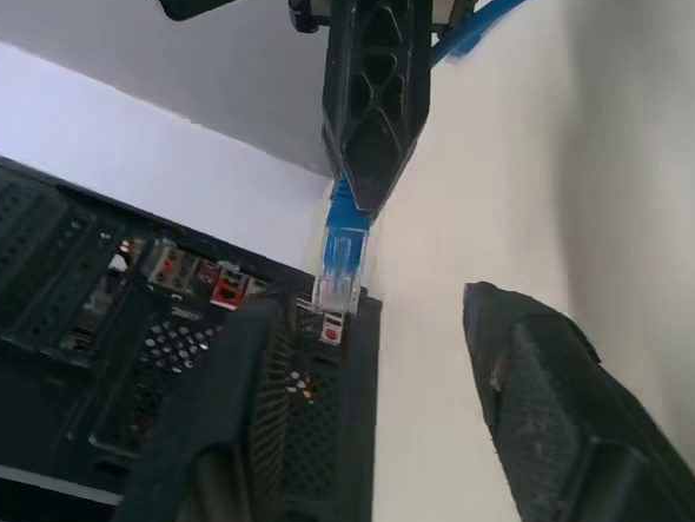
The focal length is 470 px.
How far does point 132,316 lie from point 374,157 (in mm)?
227

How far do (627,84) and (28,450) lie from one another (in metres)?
0.314

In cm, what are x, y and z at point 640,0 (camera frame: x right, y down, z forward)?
(12.8, -11.4, 20.3)

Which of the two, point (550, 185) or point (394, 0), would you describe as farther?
point (550, 185)

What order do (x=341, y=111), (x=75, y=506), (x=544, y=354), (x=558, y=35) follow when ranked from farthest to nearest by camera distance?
(x=558, y=35), (x=75, y=506), (x=341, y=111), (x=544, y=354)

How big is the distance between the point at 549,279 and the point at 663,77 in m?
0.087

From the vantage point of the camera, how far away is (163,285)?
0.304 m

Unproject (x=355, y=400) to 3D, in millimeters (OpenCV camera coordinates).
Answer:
(5, 92, 309)

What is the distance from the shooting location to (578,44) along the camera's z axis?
0.234 metres

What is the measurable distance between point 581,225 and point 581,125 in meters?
0.053

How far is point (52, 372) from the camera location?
9.55 inches

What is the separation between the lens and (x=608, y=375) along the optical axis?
65 millimetres

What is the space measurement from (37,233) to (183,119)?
0.613 meters

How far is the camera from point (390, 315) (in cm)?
35.9

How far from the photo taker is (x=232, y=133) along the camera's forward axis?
2.762ft

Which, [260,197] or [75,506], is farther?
[260,197]

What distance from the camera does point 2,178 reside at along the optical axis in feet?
0.979

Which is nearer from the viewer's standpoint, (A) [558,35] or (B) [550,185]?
(B) [550,185]

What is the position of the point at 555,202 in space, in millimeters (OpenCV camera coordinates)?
(93, -26, 208)

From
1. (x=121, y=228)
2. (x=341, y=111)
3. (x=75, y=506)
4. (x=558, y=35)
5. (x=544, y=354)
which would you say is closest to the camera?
(x=544, y=354)

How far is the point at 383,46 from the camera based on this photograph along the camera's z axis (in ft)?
0.360

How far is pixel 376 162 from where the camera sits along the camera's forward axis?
0.110 metres

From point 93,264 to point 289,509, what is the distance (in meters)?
0.188
